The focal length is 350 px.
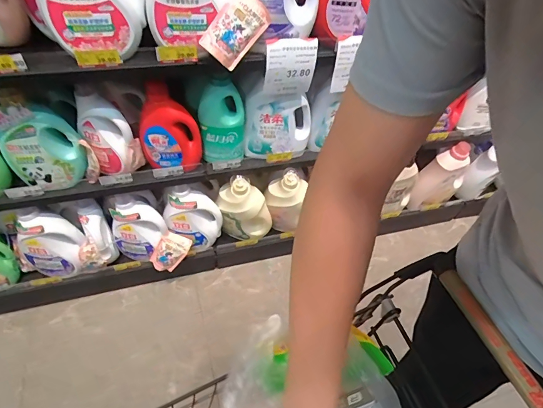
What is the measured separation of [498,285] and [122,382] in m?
1.231

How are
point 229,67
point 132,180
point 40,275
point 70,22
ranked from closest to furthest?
point 70,22
point 229,67
point 132,180
point 40,275

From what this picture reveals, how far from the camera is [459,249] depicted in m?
0.557

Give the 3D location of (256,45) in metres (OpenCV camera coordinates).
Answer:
(-0.040, -0.409, 0.912)

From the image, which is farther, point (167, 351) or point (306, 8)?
point (167, 351)

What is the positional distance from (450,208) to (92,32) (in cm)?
168.3

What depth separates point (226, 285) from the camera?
1.508 meters

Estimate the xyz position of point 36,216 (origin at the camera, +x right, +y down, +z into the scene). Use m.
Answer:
(-0.775, 0.040, 1.162)

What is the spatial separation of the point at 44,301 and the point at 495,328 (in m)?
1.597

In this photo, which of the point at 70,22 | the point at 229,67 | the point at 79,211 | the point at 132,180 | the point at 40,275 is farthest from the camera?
the point at 40,275

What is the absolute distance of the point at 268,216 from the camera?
1.353 meters

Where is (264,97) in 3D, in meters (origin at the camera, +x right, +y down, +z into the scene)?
(-0.022, -0.322, 1.062)

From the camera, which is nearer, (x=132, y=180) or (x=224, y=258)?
(x=132, y=180)

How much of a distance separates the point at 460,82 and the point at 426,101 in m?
0.033

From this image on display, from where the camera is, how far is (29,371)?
117.6cm

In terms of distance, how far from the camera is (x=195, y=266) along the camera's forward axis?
1469 mm

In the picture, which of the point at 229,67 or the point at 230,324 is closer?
the point at 229,67

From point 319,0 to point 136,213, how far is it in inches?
33.98

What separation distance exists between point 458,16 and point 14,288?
5.231ft

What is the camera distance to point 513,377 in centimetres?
44.0

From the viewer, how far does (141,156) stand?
111.4cm

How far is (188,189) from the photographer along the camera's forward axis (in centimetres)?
124.9

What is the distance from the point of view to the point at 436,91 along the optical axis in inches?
11.26
